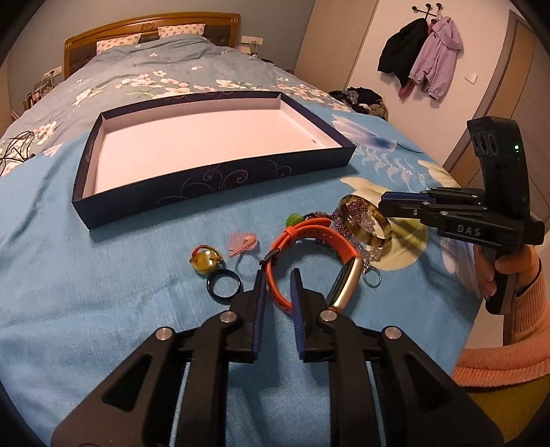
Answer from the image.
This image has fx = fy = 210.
As far as I can tell, the blue bed cover seen at (103, 275) is 10.5 centimeters from the camera.
The z-distance from the camera to the dark box seen at (213, 182) is 16.7 centimeters.
Of the yellow bead pendant seen at (205, 260) and point (297, 257), the one farther from the camera is point (297, 257).
The camera's distance to point (435, 258) comes out to 19.0 centimeters.
The direct distance between the yellow bead pendant seen at (205, 260) and the blue bed cover seen at (103, 275) works out to 7.8 centimeters.
Between point (321, 289) and point (290, 221), the object deeper in the scene is point (290, 221).
From the lens, point (228, 337) is about 6.9 centimeters away.
